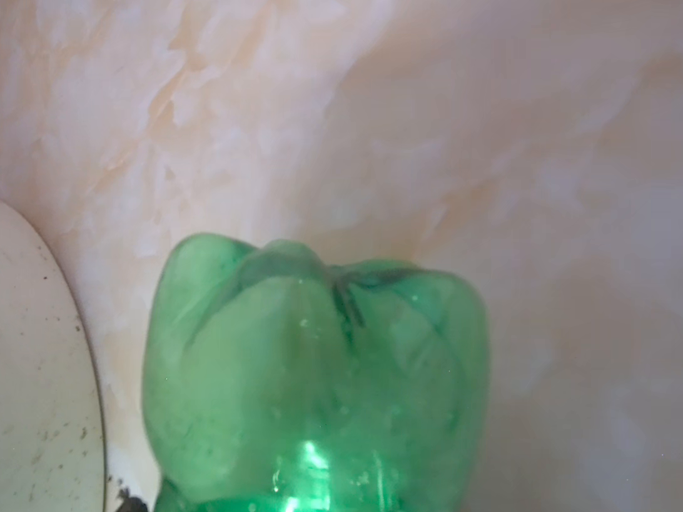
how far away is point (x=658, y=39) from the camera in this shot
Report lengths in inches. Its depth is about 3.5 in.
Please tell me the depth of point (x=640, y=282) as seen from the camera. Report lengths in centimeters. Somewhere near 8.9 cm.
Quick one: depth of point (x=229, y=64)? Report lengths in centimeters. I'd estimate 12.9 cm.
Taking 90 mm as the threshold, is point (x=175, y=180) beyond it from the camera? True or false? true
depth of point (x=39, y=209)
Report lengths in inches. Roughly 6.7 in from the viewpoint.
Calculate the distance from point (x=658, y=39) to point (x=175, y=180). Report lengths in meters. About 0.124 m.
